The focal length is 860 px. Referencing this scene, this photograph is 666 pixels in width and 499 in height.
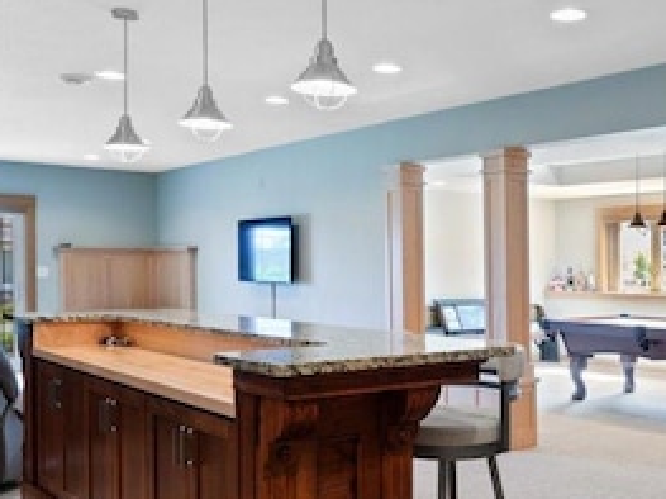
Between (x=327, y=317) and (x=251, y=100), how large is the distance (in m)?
2.28

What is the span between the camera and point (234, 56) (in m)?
4.83

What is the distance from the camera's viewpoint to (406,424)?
237 centimetres

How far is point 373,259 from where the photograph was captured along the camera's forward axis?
6903 mm

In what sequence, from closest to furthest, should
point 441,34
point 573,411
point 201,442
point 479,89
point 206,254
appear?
1. point 201,442
2. point 441,34
3. point 479,89
4. point 573,411
5. point 206,254

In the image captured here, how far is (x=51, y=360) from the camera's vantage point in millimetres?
3852

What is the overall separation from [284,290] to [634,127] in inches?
160

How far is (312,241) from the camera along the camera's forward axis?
7655 millimetres

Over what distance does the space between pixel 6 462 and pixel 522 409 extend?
3.15m

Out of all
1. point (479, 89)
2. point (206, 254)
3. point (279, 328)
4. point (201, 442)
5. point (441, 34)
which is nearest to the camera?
point (201, 442)

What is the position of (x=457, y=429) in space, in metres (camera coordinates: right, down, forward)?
(0.39, 0.57, 2.65)

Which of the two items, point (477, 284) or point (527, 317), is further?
point (477, 284)

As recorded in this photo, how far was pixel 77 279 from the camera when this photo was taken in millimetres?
10013

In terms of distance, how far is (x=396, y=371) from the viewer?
2263mm

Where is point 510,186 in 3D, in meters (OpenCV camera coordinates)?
(1.20, -0.43, 5.69)

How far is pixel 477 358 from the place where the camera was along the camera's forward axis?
2.37 metres

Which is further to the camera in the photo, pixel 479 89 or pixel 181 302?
pixel 181 302

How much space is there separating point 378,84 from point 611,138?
1.49 meters

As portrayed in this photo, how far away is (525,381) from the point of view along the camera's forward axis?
18.8 feet

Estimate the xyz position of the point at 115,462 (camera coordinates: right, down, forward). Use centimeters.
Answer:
(-75, 76, 317)

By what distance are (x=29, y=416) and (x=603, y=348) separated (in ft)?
16.2

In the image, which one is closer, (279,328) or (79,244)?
(279,328)

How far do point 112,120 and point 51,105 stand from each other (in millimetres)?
607
